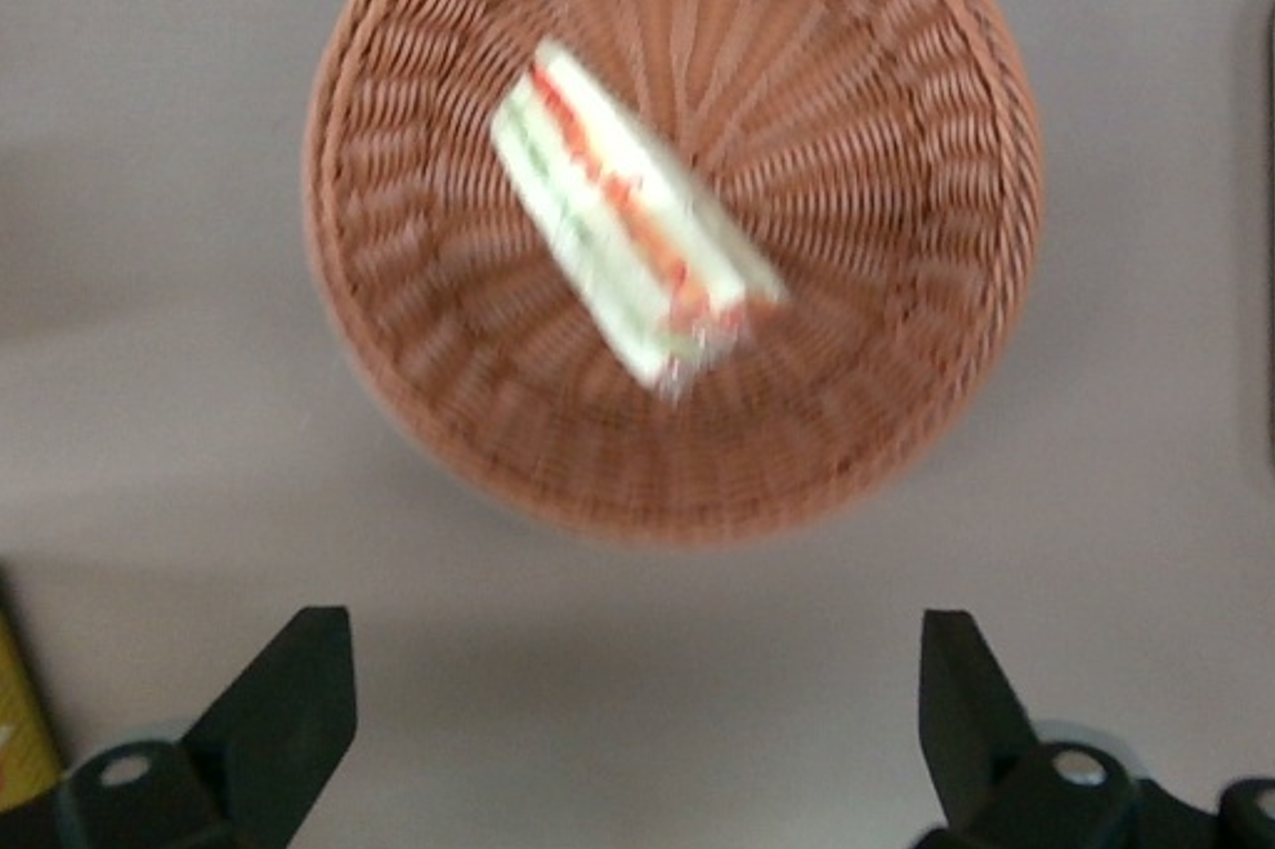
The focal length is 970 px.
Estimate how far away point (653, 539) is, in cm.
42.0
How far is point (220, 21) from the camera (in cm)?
41.4
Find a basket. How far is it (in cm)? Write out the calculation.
Position in the image: (872, 153)
Opposite edges: (307, 176), (1039, 176)
Apparent size = 1039 - 307 = 732 px
Real size ≈ 28.7 cm
Distance from the camera = focal length · real size / apparent size = 970 · 28.7 / 732 = 38.0 cm
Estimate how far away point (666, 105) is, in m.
0.41
